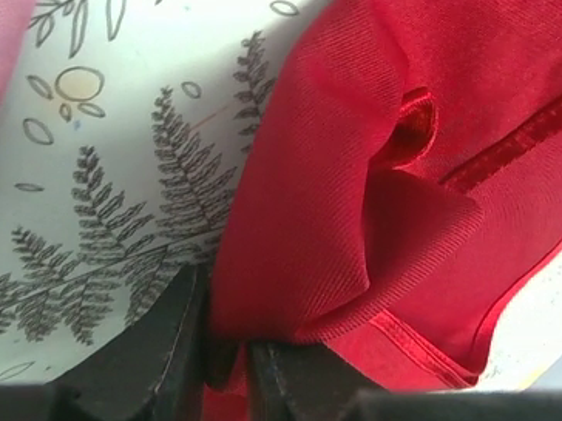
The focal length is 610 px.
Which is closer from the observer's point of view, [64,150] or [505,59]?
[64,150]

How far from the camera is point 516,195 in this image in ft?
0.714

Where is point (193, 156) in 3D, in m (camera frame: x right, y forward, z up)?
(-0.018, 0.125, 0.011)

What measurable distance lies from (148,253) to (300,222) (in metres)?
0.042

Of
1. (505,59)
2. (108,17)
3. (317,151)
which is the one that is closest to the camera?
(108,17)

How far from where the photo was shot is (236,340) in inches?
4.75

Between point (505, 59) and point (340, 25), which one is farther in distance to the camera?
point (505, 59)

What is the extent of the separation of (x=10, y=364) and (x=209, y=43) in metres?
0.088

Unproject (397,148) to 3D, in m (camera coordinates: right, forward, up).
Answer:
(0.028, 0.151, 0.015)

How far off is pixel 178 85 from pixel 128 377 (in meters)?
0.055

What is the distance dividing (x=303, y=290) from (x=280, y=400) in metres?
0.043

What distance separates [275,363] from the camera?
0.286 feet

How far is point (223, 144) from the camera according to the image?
0.418 ft

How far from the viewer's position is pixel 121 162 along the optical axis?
0.115m

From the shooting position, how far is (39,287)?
0.409 feet

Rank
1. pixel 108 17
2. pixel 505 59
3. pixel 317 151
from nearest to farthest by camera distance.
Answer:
pixel 108 17 < pixel 317 151 < pixel 505 59

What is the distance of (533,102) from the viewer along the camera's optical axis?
0.170 m

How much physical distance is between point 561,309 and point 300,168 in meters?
0.374

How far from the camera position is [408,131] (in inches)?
5.95

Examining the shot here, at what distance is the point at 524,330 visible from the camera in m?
0.410

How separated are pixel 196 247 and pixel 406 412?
0.380ft

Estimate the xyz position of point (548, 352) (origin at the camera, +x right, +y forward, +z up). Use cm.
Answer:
(22.2, 52.1, -11.8)
